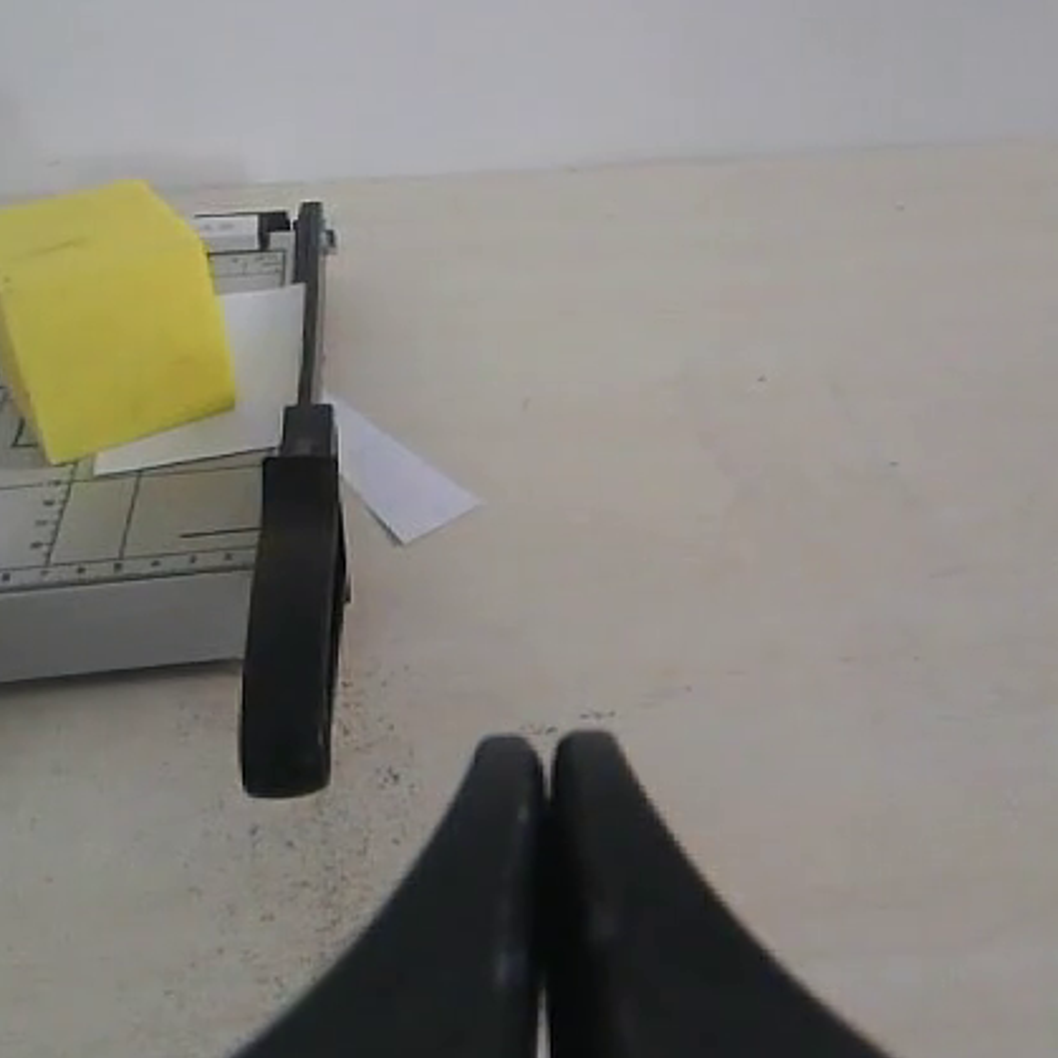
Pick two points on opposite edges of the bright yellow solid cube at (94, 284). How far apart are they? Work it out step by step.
Actual size ~ 8.2 cm
Edge pixels: (65, 195), (144, 434)
Apparent size = sqrt((144 - 65)**2 + (434 - 195)**2) = 252 px
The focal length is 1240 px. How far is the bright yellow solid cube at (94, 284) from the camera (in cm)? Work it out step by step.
Depth = focal length * actual size / apparent size = 1240 * 8.2 / 252 = 40.3 cm
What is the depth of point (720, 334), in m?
0.525
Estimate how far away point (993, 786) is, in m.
0.333
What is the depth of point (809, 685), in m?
0.363
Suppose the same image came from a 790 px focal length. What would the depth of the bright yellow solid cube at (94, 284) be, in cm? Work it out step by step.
Depth = focal length * actual size / apparent size = 790 * 8.2 / 252 = 25.7 cm
